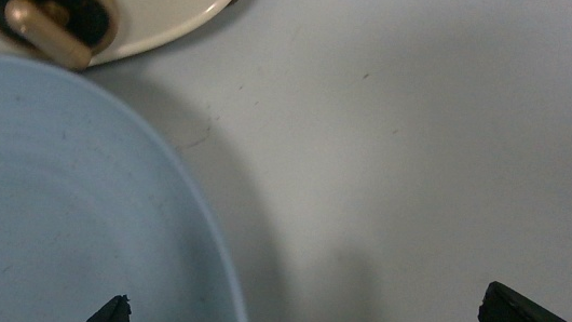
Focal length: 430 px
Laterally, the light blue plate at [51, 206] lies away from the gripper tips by 78mm left.
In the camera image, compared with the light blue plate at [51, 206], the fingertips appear lower.
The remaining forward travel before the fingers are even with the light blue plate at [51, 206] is 53mm.
